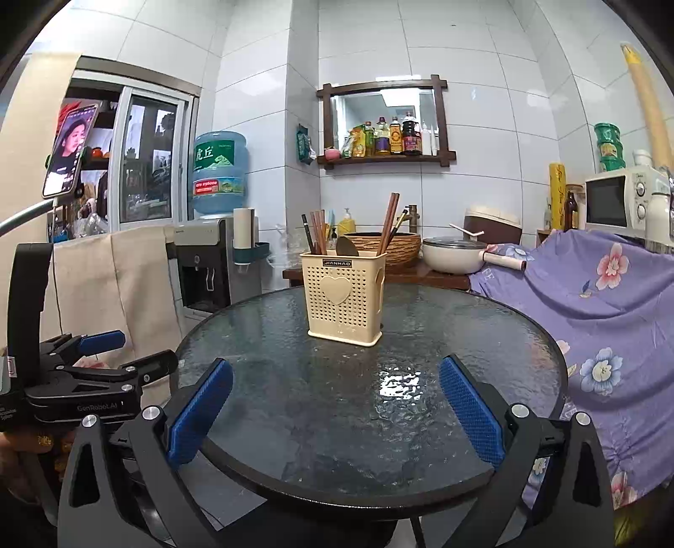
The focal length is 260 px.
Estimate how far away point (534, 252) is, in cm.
92.3
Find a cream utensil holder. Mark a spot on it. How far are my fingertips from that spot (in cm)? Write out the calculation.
Where the fingertips would meet: pixel (338, 355), depth ~ 12.9 cm
Cream utensil holder: pixel (344, 302), depth ~ 43.6 cm
Ahead = object depth - fingertip depth = 43.6 - 12.9 = 30.7 cm
Right of the fingertips ~ 1.2 cm
Down from the fingertips ~ -0.6 cm
Total distance = sqrt(ahead**2 + right**2 + down**2) = sqrt(30.7**2 + 1.2**2 + (-0.6)**2) = 30.7 cm
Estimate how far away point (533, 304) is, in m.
0.685
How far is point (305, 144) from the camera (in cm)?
115.4
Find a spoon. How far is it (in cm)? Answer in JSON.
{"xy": [346, 247], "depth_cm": 44.1}
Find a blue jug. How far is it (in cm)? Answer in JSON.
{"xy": [219, 173], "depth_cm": 96.6}
